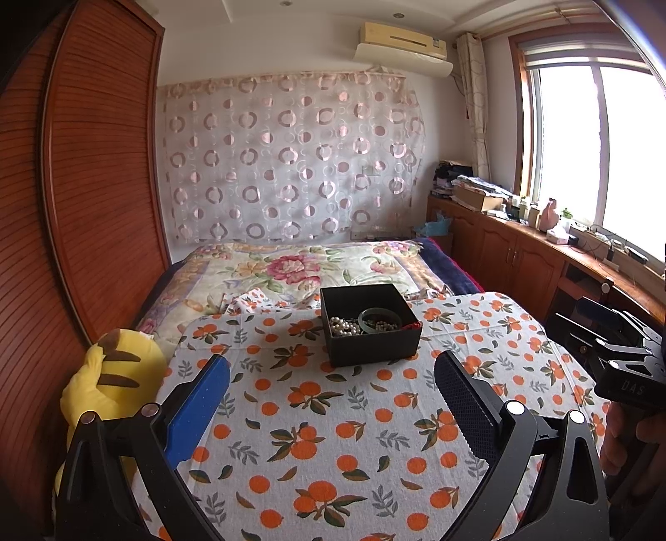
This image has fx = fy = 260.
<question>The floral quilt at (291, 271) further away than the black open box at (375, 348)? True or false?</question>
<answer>True.</answer>
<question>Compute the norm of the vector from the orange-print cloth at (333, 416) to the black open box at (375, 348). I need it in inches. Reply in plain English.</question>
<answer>It's about 4.3 in.</answer>
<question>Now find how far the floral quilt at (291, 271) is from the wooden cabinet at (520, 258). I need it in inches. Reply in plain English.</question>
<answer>It's about 53.6 in.</answer>
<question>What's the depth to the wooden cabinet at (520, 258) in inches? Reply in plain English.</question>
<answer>49.8 in.</answer>
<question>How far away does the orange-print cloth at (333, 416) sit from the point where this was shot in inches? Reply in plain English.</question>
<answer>The orange-print cloth at (333, 416) sits about 10.7 in away.</answer>
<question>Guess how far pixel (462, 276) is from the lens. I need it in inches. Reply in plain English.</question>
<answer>About 46.3 in from the camera.</answer>
